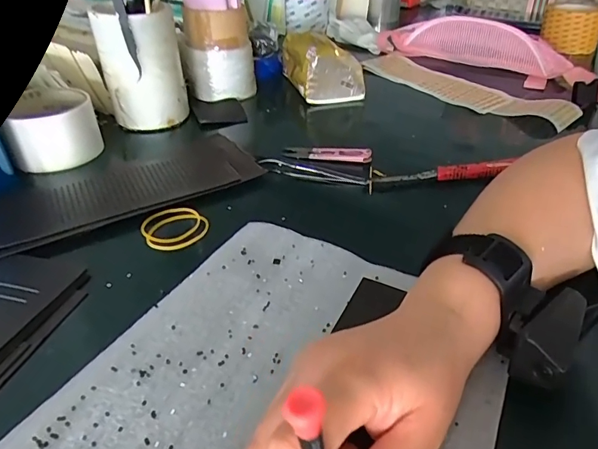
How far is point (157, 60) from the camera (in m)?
0.496
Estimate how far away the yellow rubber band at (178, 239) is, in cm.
38.9
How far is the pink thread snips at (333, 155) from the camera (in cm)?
50.1
